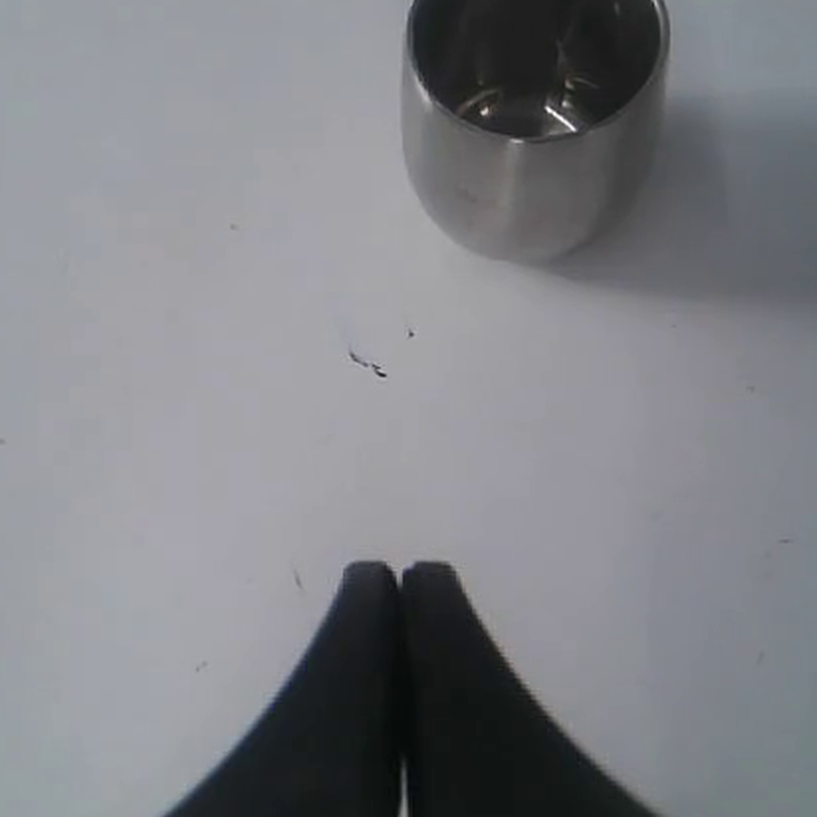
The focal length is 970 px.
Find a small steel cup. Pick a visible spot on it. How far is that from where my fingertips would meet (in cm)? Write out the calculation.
Where the fingertips would meet: at (396, 634), depth ≈ 12.0 cm
Small steel cup: at (538, 40), depth ≈ 29.8 cm
Ahead = object depth - fingertip depth = 29.8 - 12.0 = 17.8 cm
Right of the fingertips ≈ 4.5 cm
Down from the fingertips ≈ -13.3 cm
Distance = √(ahead² + right² + down²) = √(17.8² + 4.5² + (-13.3)²) = 22.7 cm
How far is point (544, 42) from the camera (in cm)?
29.8
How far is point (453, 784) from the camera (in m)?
0.072
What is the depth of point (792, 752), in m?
0.254
